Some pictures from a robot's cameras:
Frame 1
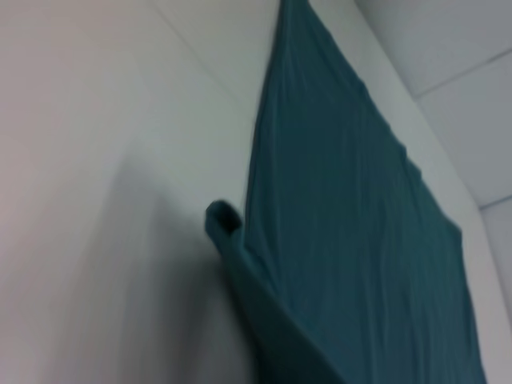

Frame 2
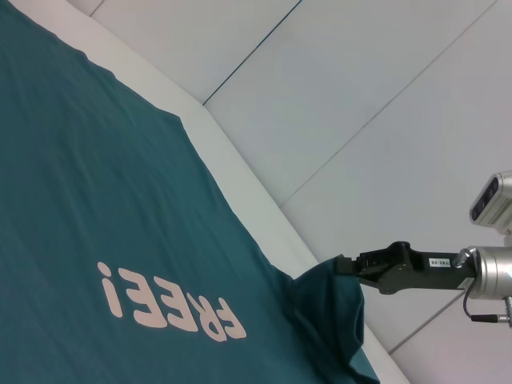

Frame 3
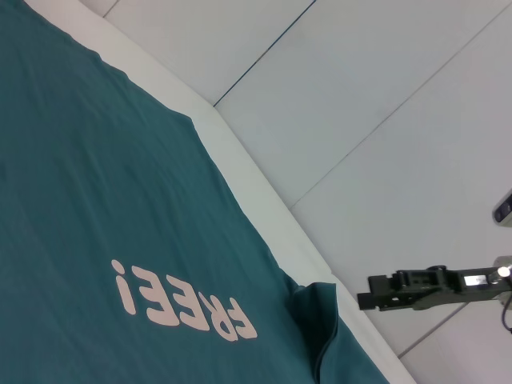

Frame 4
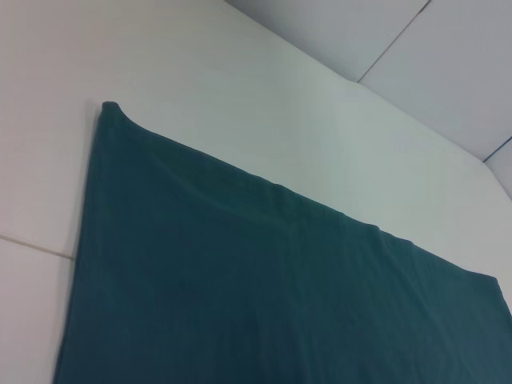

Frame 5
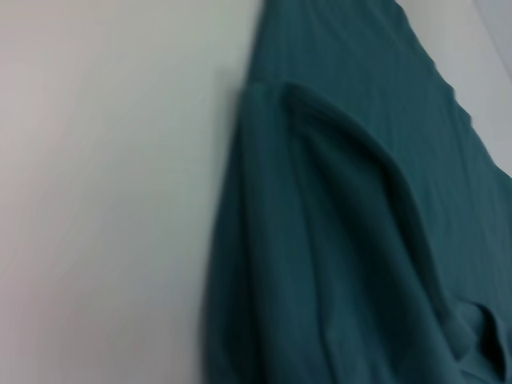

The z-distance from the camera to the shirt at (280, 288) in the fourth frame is 37.6cm.
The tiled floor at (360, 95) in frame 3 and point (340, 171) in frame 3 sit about 17.2cm from each other.
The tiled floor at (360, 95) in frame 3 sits 106.1cm from the camera.
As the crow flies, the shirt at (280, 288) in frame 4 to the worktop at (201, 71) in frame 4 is 28.7cm.
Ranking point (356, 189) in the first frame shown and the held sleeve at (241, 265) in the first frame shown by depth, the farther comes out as point (356, 189) in the first frame shown.
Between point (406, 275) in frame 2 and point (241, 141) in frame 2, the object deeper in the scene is point (241, 141) in frame 2.
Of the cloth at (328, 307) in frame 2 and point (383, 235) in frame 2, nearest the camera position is the cloth at (328, 307) in frame 2.
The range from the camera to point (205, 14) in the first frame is 38.3cm.
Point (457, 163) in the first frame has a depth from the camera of 109.7cm.
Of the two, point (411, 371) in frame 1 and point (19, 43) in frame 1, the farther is point (411, 371) in frame 1.
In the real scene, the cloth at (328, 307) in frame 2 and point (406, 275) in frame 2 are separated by 9.8cm, point to point.
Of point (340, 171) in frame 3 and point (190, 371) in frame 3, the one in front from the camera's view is point (190, 371) in frame 3.
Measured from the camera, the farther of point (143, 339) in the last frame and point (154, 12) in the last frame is point (154, 12) in the last frame.
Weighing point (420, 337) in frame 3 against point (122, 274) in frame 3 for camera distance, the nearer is point (122, 274) in frame 3.
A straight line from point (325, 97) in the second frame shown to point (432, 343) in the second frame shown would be 55.5cm long.
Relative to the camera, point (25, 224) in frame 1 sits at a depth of 19.0cm.
